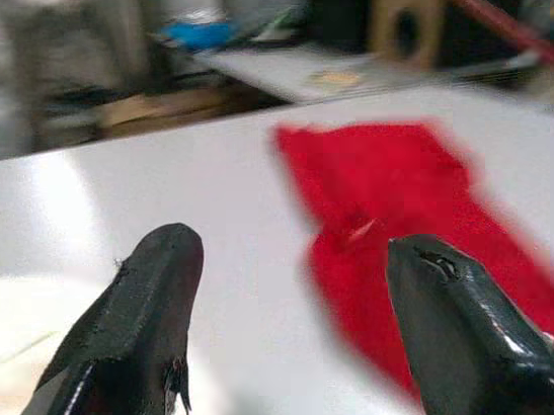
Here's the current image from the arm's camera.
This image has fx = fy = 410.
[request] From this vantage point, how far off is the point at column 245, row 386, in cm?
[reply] 24.9
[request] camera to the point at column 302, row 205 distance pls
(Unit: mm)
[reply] 440
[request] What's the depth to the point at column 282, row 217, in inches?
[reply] 16.8
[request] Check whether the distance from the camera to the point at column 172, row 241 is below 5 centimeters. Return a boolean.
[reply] False
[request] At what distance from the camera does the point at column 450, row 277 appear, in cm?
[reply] 7.5
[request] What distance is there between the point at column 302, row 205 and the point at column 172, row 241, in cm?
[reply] 35.7
